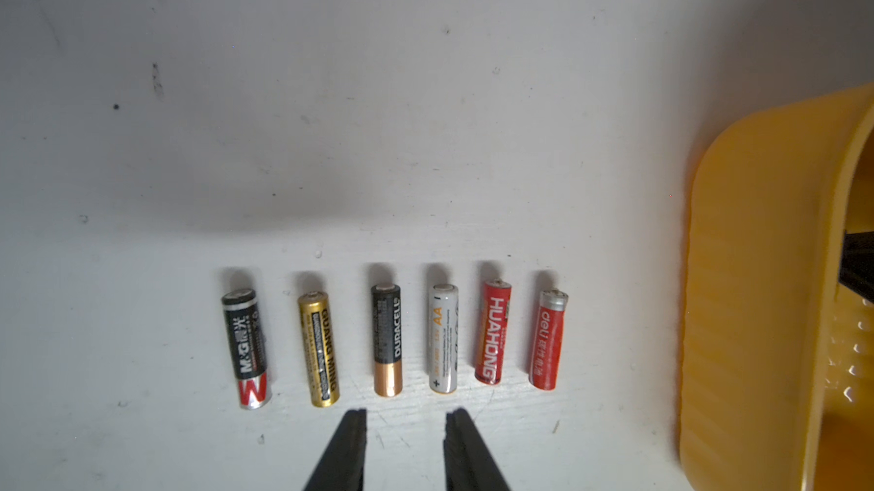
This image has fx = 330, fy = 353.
Along the viewing direction, how far away is the shallow yellow plastic storage box at x=783, y=336? Answer: Depth: 13.7 cm.
Which side would I find the shallow yellow plastic storage box at x=783, y=336 on relative to my fingers, left or right? Answer: Looks like right.
In the image from the wrist camera, what shift lines the gripper up on the gold battery at x=313, y=301? Answer: Translate 4.1 cm left and 0.0 cm up.
What depth does the camera see the gold battery at x=313, y=301 at? Answer: Maybe 14.2 cm.
